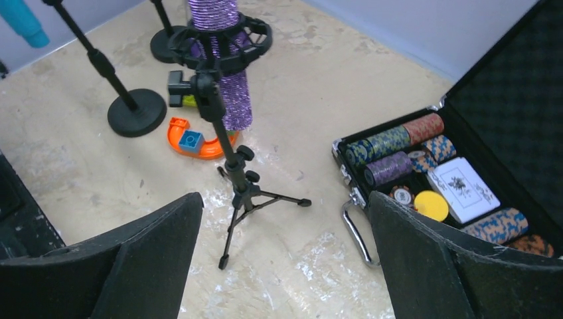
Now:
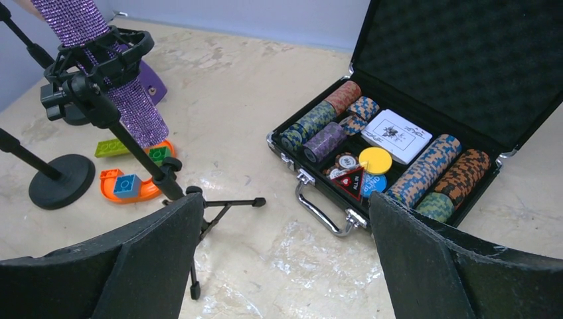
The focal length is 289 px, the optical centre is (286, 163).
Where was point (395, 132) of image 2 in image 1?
[462, 186]
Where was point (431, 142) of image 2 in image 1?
[496, 211]
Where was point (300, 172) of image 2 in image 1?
[354, 191]
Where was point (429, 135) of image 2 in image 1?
[497, 203]
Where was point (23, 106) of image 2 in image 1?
[119, 26]
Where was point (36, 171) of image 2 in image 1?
[117, 95]
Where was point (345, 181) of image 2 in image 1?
hidden
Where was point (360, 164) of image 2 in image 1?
[414, 204]
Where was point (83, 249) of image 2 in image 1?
on the gripper
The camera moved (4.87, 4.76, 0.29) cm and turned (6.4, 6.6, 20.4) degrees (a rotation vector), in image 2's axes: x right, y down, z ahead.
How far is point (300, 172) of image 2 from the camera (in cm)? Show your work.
Same point in image 1: (354, 191)
Lens distortion: small
Corrected for the turn = (354, 191) rotated by (-6.4, -6.6, -20.4) degrees = (332, 203)
Shift in x = 332 - 300 = 32 px
Pixels from centre = 332 - 286 = 46 px
Depth = (focal length · move right - pixels from centre · move ahead) / shift = (289 · 4.87 - 46 · 0.29) / 32 = (1407.43 - 13.34) / 32 = 1394.09 / 32 = 43.6 cm
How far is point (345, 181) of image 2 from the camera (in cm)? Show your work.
Same point in image 1: hidden, so can't triangulate
Estimated depth ≈ 44.0 cm
